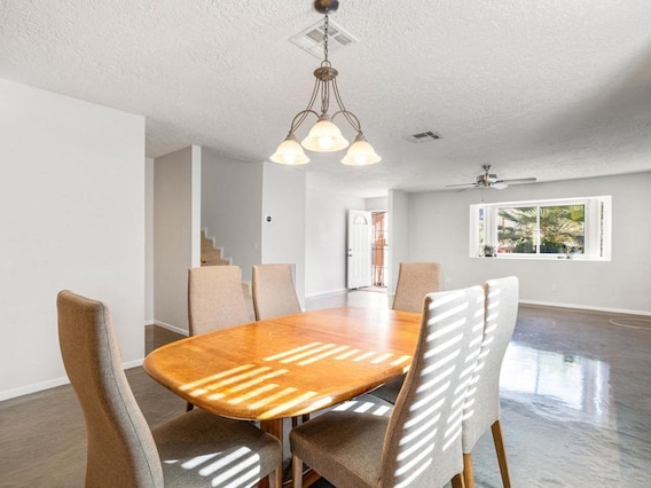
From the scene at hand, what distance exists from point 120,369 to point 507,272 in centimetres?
742

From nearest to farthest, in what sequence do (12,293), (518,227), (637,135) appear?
1. (12,293)
2. (637,135)
3. (518,227)

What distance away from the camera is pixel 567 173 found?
18.9 ft

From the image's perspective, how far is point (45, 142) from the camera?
275 cm

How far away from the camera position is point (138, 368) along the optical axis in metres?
3.26

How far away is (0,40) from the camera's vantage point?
2.06 m

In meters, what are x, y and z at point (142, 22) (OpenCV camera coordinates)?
(-1.02, -1.23, 1.89)

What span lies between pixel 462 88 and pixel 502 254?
5408 mm

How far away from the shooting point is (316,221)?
7710 mm

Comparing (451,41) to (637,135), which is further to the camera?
(637,135)

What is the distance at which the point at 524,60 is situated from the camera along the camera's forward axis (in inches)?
89.4

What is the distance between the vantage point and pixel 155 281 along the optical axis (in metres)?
4.78

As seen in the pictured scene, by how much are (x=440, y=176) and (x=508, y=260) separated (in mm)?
2393

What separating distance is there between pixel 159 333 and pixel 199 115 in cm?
277

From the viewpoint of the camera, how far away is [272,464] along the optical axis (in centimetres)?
121

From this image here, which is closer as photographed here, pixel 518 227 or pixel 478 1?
pixel 478 1

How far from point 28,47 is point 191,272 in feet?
5.74

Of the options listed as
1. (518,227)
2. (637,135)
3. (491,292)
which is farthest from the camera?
(518,227)

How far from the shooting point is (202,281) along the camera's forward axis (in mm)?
2197

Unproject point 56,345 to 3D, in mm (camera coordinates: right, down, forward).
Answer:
(-2268, 856, 2854)

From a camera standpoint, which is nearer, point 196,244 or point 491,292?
point 491,292

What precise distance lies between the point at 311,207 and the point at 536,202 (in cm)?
453

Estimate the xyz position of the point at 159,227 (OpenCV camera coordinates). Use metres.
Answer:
(-2.28, -0.23, 4.67)
